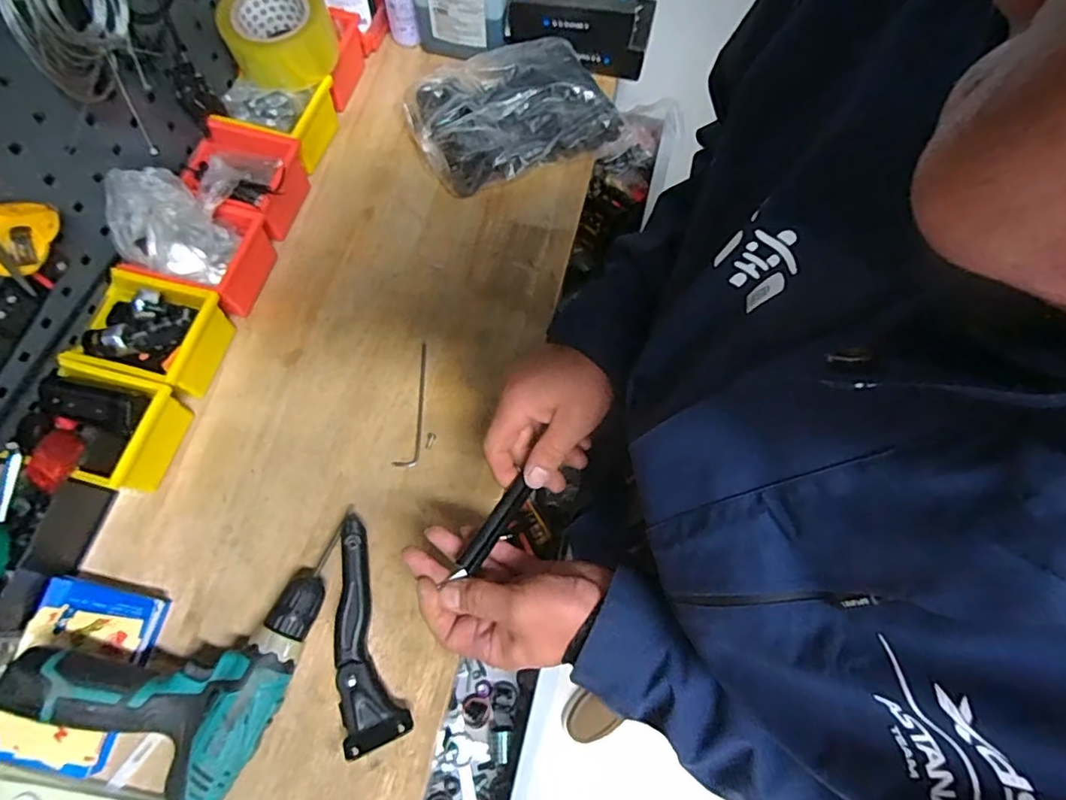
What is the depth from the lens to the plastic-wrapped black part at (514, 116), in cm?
72.9
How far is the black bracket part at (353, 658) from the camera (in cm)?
52.6
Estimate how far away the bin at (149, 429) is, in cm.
56.3
